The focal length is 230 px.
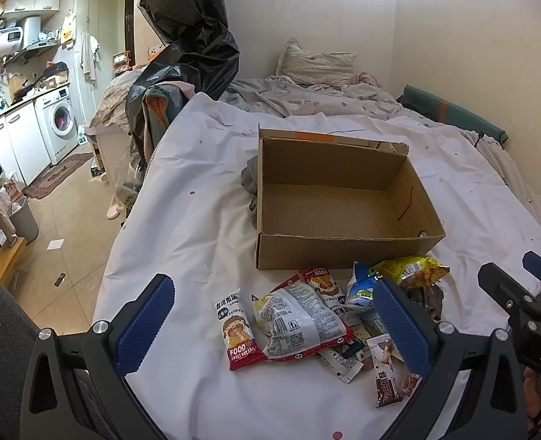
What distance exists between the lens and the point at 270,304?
23.7 cm

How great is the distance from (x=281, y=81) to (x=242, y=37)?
503 millimetres

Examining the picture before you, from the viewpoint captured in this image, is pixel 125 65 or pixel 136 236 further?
pixel 125 65

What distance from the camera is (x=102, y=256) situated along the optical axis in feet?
3.019

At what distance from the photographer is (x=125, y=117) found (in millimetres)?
655

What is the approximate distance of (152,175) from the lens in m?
0.430

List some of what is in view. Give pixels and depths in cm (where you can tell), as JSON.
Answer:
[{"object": "black plastic bag", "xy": [195, 39], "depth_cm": 79.0}, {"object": "cluttered counter", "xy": [27, 99]}, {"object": "bed", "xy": [441, 179], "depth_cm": 51.6}, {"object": "washing machine", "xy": [58, 122]}, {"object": "rumpled duvet", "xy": [309, 97], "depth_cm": 98.6}, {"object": "pillow", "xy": [315, 63], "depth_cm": 133.8}]

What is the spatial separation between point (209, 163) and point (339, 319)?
0.441 metres

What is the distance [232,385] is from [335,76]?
1777 mm

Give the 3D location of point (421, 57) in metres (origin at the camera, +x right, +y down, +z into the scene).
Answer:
(1.110, -1.181, 1.132)

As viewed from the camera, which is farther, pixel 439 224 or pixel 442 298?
pixel 439 224

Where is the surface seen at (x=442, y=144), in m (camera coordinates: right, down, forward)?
(0.670, -0.287, 0.692)

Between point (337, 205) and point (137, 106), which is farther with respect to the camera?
point (137, 106)

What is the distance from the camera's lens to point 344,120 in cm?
88.1

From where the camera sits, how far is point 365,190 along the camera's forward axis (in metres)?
0.450

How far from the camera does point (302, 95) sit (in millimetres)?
1030

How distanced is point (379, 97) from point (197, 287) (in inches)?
52.39

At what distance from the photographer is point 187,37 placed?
792mm
